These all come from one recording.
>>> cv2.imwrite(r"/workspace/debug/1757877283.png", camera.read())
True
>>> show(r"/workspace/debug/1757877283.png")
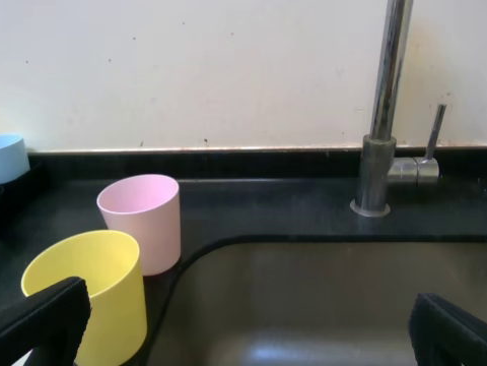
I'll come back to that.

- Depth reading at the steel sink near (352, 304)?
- 32.9 centimeters
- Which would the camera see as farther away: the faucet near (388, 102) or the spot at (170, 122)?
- the spot at (170, 122)
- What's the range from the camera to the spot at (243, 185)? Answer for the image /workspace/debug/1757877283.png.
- 49.5 centimeters
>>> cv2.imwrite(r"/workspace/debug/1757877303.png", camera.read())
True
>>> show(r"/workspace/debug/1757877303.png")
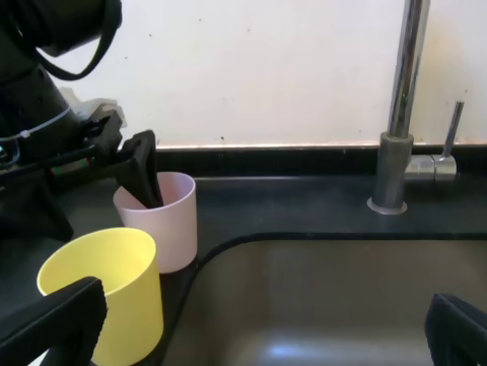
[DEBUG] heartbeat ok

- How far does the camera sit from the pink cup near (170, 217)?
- 30.7 centimeters
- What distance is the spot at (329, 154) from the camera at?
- 47.3 centimeters
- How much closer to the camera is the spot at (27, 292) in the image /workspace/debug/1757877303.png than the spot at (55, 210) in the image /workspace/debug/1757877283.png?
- 13.5 centimeters
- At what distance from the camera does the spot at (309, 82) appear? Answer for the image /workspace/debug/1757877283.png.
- 45.3 centimeters
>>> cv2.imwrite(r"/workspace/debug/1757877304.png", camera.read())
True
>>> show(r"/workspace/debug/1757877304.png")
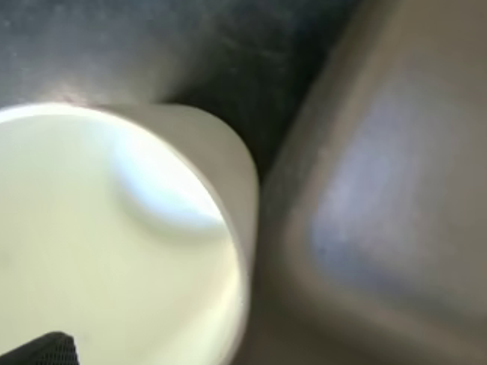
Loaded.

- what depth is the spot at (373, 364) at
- 18.5 centimeters
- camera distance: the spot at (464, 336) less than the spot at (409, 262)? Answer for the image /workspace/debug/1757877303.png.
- yes
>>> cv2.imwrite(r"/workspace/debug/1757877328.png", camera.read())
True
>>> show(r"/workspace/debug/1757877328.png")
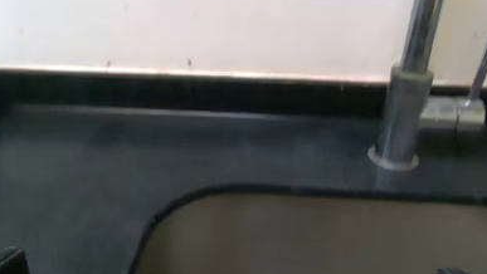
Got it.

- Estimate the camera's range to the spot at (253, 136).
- 45.9 centimeters
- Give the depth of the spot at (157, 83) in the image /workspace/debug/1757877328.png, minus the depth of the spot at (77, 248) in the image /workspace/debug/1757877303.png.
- 22.8 centimeters
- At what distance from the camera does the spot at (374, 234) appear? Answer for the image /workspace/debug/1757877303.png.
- 36.1 centimeters
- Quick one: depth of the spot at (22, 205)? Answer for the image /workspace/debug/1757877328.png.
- 34.7 centimeters
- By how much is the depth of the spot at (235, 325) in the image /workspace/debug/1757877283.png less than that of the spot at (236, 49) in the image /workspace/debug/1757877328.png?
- 16.3 centimeters
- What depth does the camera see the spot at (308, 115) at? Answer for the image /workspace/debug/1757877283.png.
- 47.2 centimeters
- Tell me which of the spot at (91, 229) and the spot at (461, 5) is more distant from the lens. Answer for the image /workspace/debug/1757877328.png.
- the spot at (461, 5)
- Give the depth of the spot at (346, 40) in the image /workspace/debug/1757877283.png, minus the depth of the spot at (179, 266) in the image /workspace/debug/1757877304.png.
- 25.1 centimeters
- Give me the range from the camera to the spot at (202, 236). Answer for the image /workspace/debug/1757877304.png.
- 18.0 centimeters
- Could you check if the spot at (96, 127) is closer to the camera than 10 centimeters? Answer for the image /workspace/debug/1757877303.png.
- no
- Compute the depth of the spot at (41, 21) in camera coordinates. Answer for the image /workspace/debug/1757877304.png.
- 17.5 centimeters
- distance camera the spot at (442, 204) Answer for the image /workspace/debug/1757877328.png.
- 36.7 centimeters
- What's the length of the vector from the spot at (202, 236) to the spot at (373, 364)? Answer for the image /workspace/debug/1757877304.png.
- 8.3 centimeters
